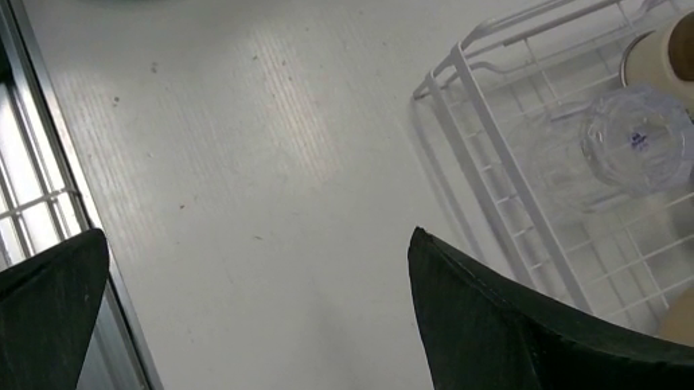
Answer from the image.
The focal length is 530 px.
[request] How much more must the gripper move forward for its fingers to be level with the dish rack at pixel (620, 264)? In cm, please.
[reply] 14 cm
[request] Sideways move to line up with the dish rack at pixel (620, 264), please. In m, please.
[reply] right by 0.28 m
